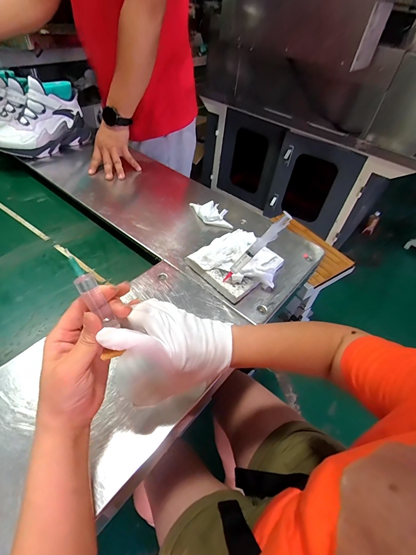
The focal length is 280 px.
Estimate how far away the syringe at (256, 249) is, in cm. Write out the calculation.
Edge pixels: (289, 215), (223, 281)
Physical size ≈ 16.0 cm
Size in pixels = sqrt((289 - 223)^2 + (281 - 215)^2) = 93 px
Depth = focal length * physical size / size in pixels = 280 * 16.0 / 93 = 48.2 cm
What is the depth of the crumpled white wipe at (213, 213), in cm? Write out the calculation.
Edge pixels: (191, 203), (231, 229)
Physical size ≈ 11.6 cm
Size in pixels = sqrt((231 - 191)^2 + (229 - 203)^2) = 48 px
Depth = focal length * physical size / size in pixels = 280 * 11.6 / 48 = 67.7 cm
